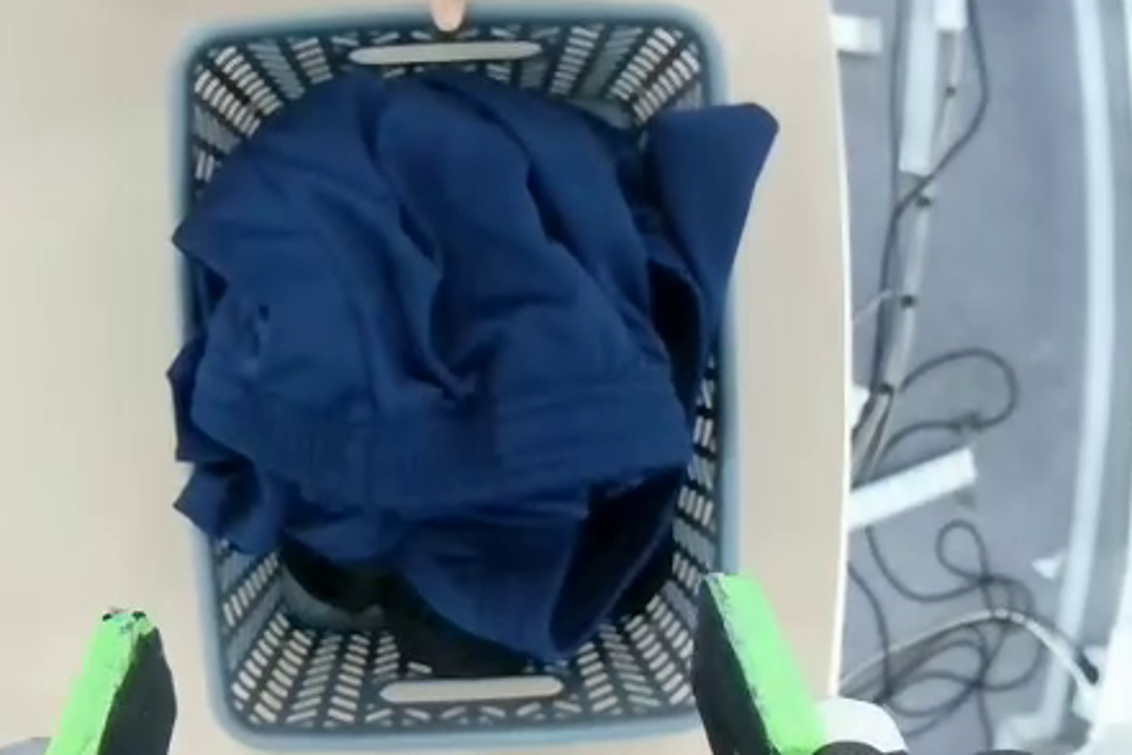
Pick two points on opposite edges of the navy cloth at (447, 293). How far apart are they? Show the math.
Physical size ≈ 19.1 cm
Endpoints: (376, 566), (501, 86)
Size in pixels = √((501 − 376)² + (566 − 86)²) = 496 px
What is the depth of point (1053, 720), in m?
1.441
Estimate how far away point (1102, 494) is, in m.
1.375
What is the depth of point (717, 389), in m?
0.372
